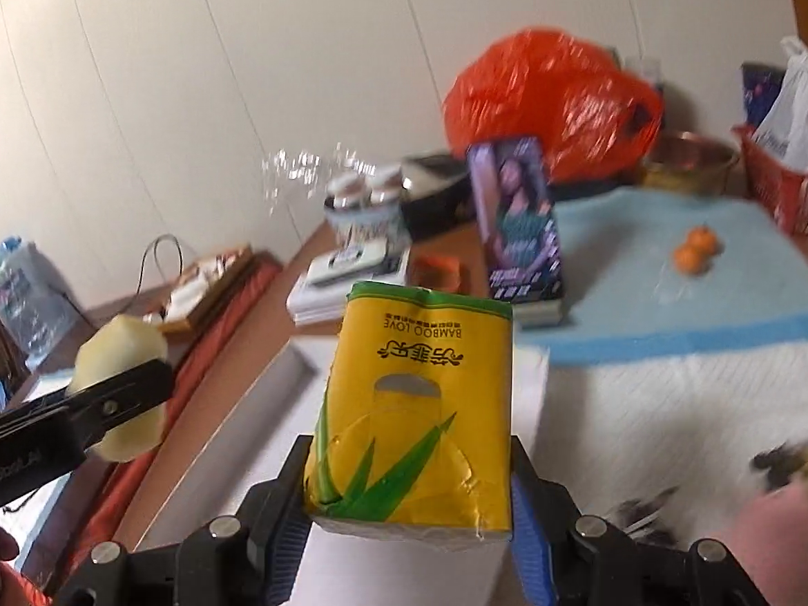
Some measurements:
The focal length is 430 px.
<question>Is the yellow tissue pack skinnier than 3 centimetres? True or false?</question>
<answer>false</answer>
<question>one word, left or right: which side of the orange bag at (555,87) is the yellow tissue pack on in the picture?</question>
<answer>left</answer>
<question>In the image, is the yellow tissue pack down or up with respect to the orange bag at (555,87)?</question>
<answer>down</answer>
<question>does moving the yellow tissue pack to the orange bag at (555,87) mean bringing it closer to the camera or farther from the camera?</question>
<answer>farther</answer>
